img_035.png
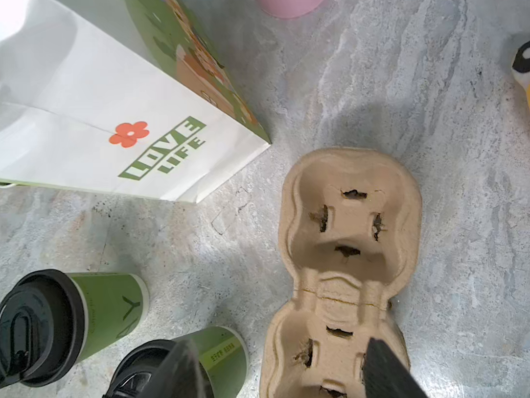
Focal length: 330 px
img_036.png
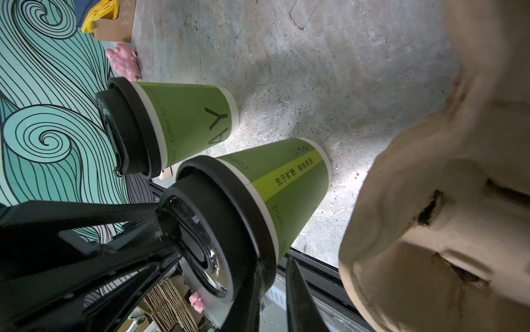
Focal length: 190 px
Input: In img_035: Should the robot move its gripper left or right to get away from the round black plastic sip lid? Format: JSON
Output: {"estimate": "right"}
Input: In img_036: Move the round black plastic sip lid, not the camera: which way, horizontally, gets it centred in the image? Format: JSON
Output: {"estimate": "right"}
